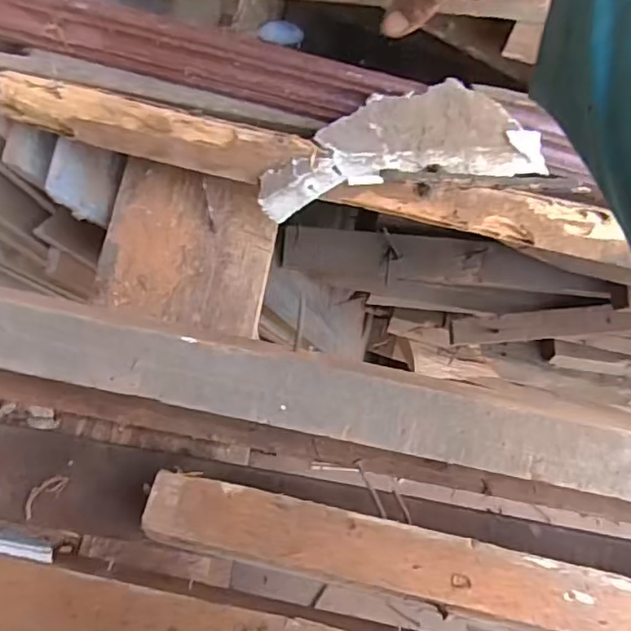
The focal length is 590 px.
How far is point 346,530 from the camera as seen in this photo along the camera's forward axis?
322 mm

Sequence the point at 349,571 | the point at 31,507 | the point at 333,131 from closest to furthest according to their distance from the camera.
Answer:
1. the point at 349,571
2. the point at 31,507
3. the point at 333,131

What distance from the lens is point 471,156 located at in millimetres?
420

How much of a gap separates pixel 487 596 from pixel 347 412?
0.122 metres

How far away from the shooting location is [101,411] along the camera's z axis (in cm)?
38.9

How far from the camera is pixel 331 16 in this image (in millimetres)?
685

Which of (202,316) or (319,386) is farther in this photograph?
(202,316)

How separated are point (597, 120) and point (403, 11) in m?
0.189

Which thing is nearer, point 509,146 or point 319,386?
point 319,386

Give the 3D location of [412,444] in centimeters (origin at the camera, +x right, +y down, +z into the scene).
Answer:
(5.4, 7.2, 32.9)

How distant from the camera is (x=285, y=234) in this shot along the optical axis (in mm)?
688

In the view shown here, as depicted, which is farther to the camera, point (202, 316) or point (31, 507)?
point (202, 316)

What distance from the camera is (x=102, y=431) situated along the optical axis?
1.391 ft

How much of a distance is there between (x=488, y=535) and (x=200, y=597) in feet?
0.617

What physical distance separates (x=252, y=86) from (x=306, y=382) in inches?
9.13

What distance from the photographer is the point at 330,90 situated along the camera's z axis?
1.400ft

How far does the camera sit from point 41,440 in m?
0.375

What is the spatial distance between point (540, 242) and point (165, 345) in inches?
11.12

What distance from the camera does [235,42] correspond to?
1.363 ft

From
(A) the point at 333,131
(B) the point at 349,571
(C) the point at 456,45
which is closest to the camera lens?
(B) the point at 349,571

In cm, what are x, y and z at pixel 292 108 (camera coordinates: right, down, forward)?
(-1.7, -15.3, 43.2)

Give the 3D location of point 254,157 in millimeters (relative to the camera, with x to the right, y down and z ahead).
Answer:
(-42, -109, 406)

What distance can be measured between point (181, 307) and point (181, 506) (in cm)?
16.9
